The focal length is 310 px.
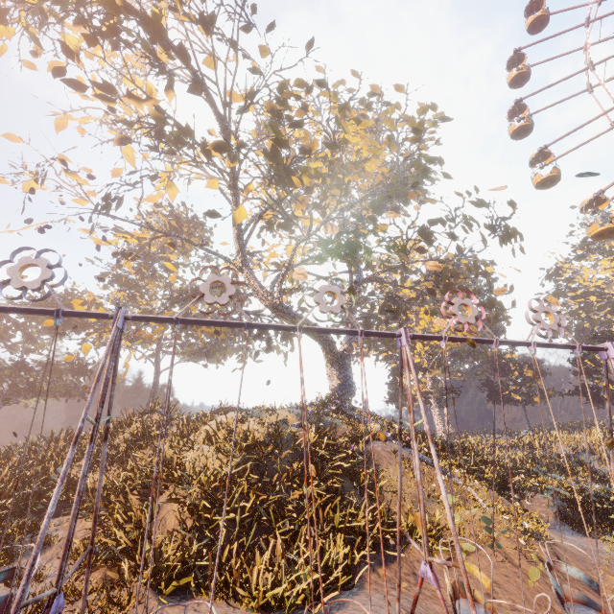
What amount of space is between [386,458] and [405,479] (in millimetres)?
1094

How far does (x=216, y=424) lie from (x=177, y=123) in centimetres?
1548

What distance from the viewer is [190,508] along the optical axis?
959 centimetres

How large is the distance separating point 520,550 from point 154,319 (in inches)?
504

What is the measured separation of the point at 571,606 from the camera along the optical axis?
7004 millimetres

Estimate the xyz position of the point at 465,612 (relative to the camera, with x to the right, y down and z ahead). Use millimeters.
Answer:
(3457, 6652, 6684)

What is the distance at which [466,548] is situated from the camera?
29.3 ft

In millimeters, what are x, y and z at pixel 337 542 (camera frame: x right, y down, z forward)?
(911, 7102, 9258)

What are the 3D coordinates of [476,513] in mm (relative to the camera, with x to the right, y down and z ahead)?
(6080, 7424, 11023)

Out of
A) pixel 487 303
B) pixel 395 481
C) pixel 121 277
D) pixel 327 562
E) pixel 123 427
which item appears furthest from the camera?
pixel 121 277

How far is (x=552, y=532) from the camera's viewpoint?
11.6m

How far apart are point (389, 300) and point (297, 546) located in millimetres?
25485

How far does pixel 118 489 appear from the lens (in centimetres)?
1298

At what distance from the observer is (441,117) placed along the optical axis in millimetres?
13547

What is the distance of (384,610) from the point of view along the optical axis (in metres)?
7.34

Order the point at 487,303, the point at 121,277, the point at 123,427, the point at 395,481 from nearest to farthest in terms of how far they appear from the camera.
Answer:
the point at 395,481
the point at 123,427
the point at 487,303
the point at 121,277

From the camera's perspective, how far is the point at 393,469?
1327cm

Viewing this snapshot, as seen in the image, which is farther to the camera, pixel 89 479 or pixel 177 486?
pixel 89 479

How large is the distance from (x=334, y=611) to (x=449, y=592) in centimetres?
272

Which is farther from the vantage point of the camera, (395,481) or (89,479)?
(89,479)

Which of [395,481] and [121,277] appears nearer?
[395,481]

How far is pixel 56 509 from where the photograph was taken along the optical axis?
1438 cm

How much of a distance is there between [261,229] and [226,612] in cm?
1952
